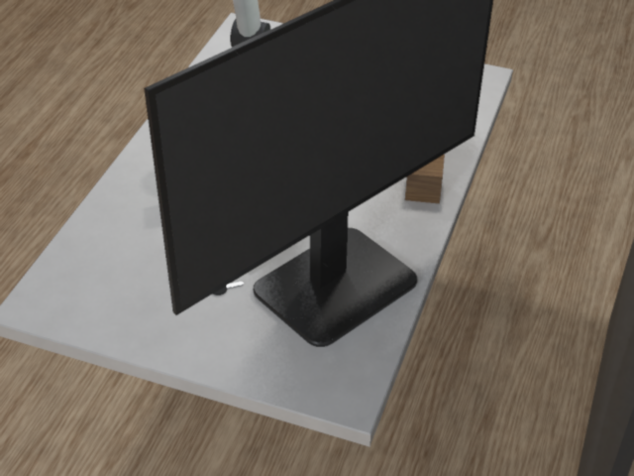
<question>For this image, is the camera closer to the monitor at pixel 310,152 or not, when compared with the point at 422,324?</question>
<answer>yes</answer>
<question>How much distance separates the camera from the point at 64,188?</question>
<answer>Its depth is about 2.74 meters.</answer>
<question>Where along the depth axis is the block at pixel 426,182, counting from the camera?</question>
<answer>It's about 1.75 meters away.</answer>
